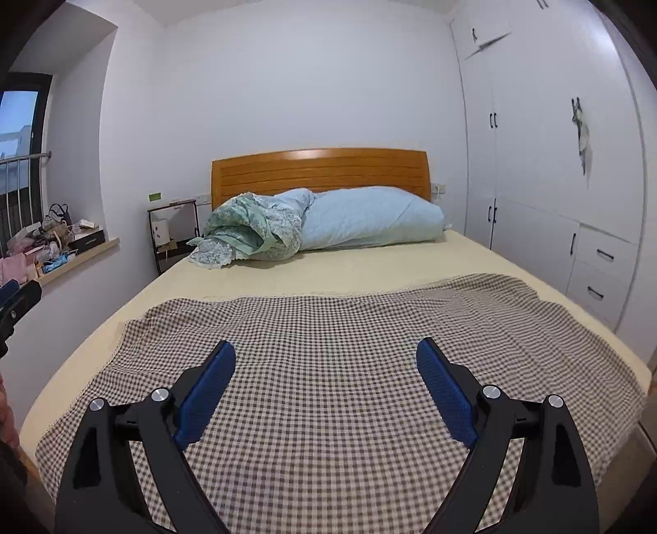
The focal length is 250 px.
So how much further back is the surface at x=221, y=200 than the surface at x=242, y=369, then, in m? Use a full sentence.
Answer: Subtracting the depth of the surface at x=242, y=369 from that of the surface at x=221, y=200 gives 1.32 metres.
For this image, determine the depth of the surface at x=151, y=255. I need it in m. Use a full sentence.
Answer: The image puts the surface at x=151, y=255 at a depth of 1.68 metres.
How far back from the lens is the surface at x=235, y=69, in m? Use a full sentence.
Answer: From the viewpoint of this photo, the surface at x=235, y=69 is 1.49 metres away.
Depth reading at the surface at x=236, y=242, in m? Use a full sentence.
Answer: The estimated depth of the surface at x=236, y=242 from the camera is 1.11 metres.
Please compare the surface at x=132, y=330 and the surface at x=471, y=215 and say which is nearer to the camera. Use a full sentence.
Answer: Looking at the surface at x=132, y=330 and the surface at x=471, y=215, the camera sits closer to the surface at x=132, y=330.
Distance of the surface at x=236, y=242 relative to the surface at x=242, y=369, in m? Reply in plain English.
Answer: Straight-line distance, the surface at x=242, y=369 to the surface at x=236, y=242: 0.75 metres.
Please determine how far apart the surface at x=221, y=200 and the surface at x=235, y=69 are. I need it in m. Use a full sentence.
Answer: The Euclidean distance from the surface at x=221, y=200 to the surface at x=235, y=69 measures 1.17 metres.
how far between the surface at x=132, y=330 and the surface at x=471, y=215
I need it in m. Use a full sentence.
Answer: Measured in 3D, the distance from the surface at x=132, y=330 to the surface at x=471, y=215 is 2.47 metres.
